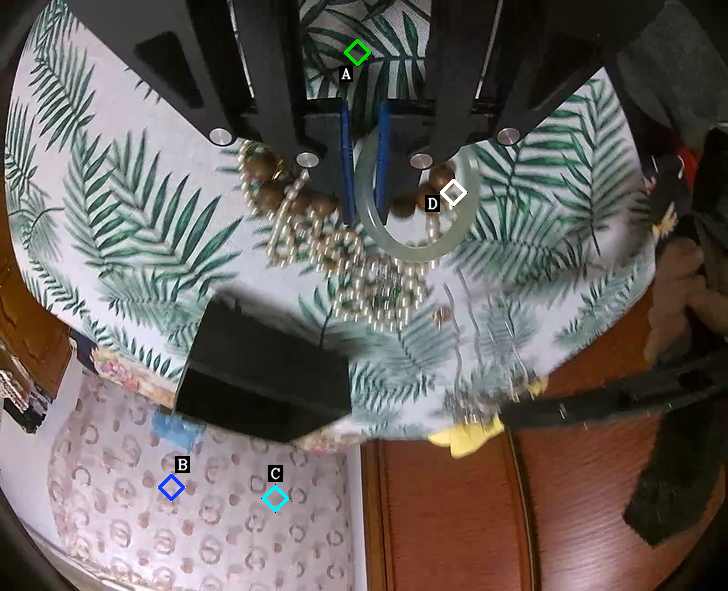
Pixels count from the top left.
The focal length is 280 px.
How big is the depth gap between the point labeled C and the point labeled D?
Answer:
1.361 m.
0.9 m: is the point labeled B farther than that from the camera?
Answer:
Yes.
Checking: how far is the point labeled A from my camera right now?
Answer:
0.093 m.
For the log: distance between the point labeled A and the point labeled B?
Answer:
2.178 m.
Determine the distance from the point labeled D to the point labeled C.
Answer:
2.209 m.
